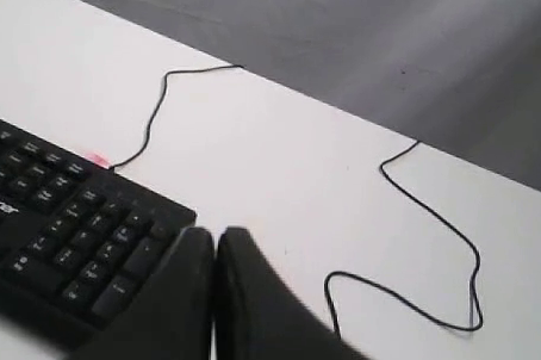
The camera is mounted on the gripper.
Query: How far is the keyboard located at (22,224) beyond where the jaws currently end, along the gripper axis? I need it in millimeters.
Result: 240 mm
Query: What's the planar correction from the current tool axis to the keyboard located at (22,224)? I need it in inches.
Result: 4.7 in left / 4.5 in down
